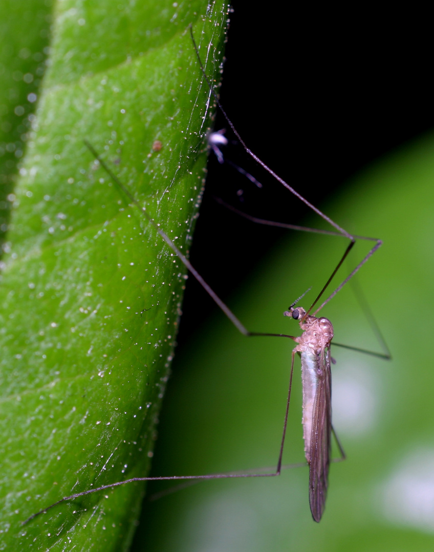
Operator: Find the depth of the point at <73, 182>. Reply in plain English.
Robot: 0.8 inches, roughly.
Operator: What's the as-the-crow-flies distance from the point at <120, 90> to the crane fly at <306, 343>? Reply in plain English.
Robot: My estimate is 0.7 inches.
Operator: Less than 0.8 inches from the camera: is that where the point at <308, 355> is?
Robot: No.
Operator: Let me know the depth of the crane fly. Reply in plain English.
Robot: Approximately 1.3 inches.
Operator: What depth does the camera see the point at <120, 90> at? Reply in plain English.
Robot: It's 0.8 inches away.
